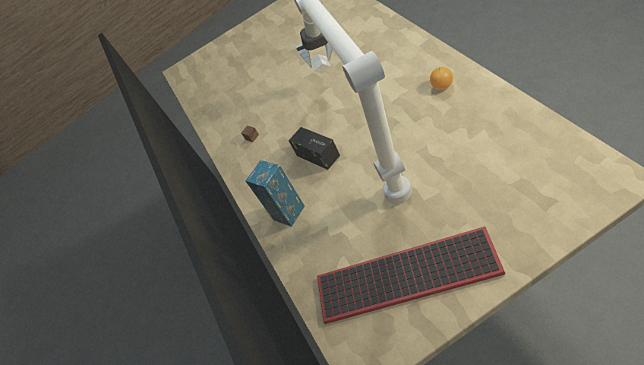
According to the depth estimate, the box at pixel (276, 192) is 4.3 ft from the camera.
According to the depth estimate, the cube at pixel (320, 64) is 5.3 ft from the camera.
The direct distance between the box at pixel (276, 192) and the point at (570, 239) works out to 2.4 ft.
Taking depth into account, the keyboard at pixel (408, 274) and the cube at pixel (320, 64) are 2.5 ft apart.
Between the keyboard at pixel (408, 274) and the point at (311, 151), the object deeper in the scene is the point at (311, 151).
